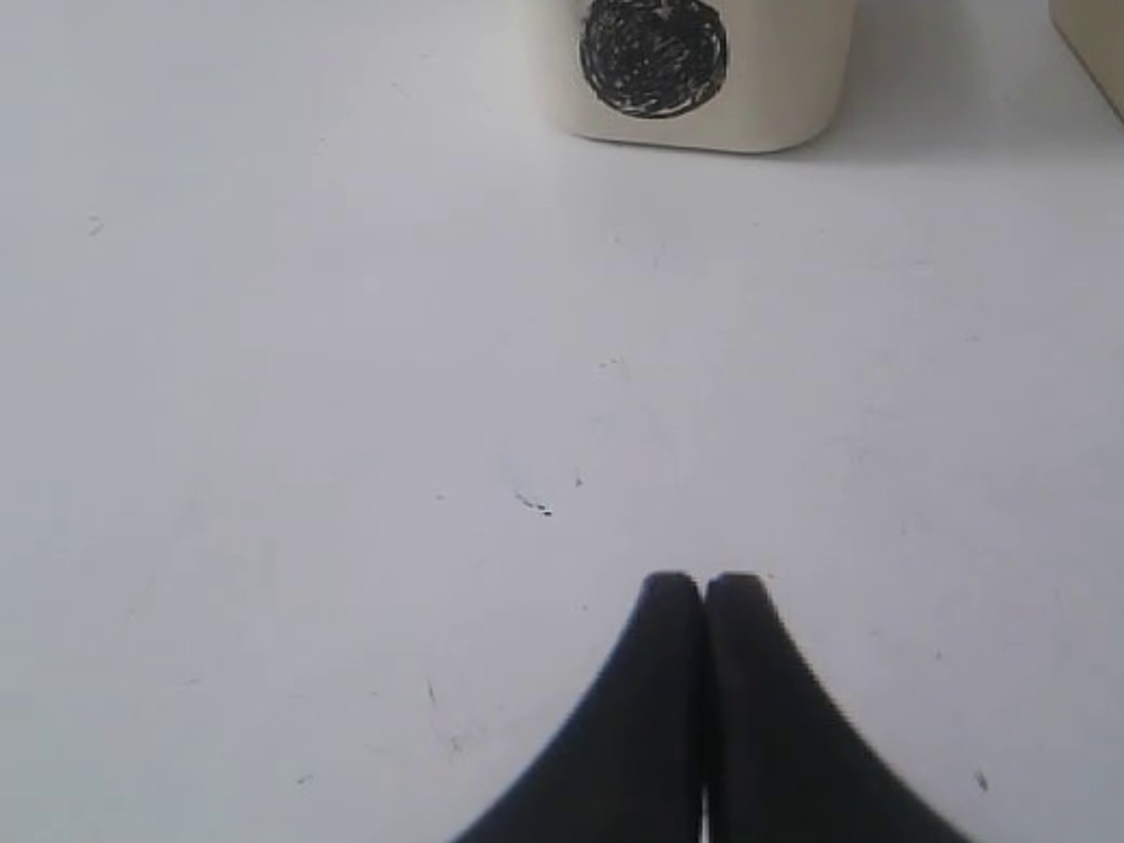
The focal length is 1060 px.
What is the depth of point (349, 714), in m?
0.270
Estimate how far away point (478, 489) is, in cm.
33.3
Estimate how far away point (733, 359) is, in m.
0.387
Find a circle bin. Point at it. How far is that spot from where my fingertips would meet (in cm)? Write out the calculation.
Where the fingertips would meet: at (702, 650), depth ≈ 12.0 cm
Circle bin: at (688, 20), depth ≈ 45.3 cm
Ahead = object depth − fingertip depth = 45.3 − 12.0 = 33.3 cm
Right of the fingertips ≈ -0.1 cm
Down from the fingertips ≈ -17.9 cm
Distance = √(ahead² + right² + down²) = √(33.3² + (-0.1)² + (-17.9)²) = 37.8 cm
